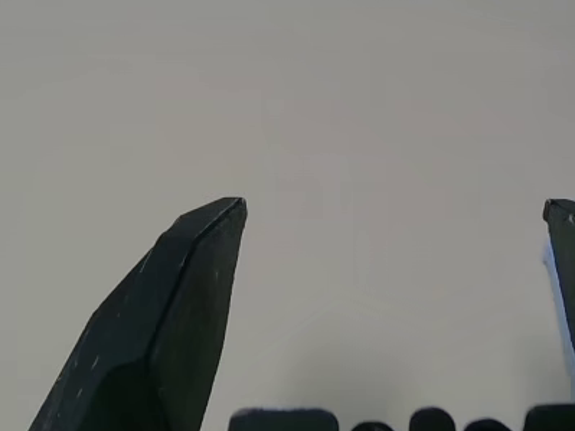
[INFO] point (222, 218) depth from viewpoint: 4.4 inches.
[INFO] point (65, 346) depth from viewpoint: 8.7 inches.
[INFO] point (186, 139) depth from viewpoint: 12.4 inches.
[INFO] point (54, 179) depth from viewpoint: 11.4 inches.
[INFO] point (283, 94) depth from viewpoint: 13.7 inches.
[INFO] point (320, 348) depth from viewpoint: 8.6 inches.
